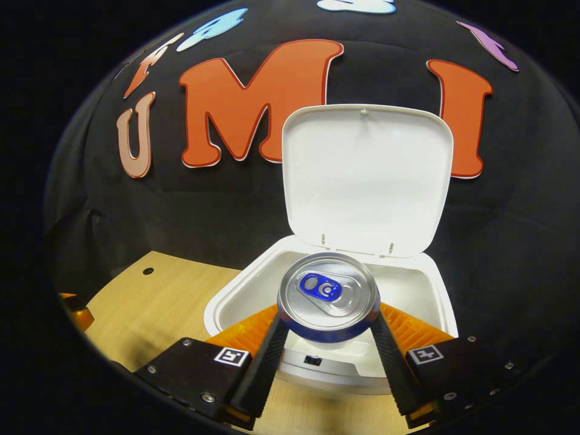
the blue aluminium pop can at (327, 295) vs the white plastic bin at (439, 301) nearer camera: The blue aluminium pop can
the spot at pixel (319, 96) vs the spot at pixel (284, 153) nearer camera: The spot at pixel (284, 153)
the spot at pixel (368, 116) vs the spot at pixel (258, 215) nearer camera: The spot at pixel (368, 116)
the spot at pixel (240, 293) vs the spot at pixel (457, 118) nearer camera: The spot at pixel (240, 293)
the spot at pixel (341, 182) depth value: 20.9 cm
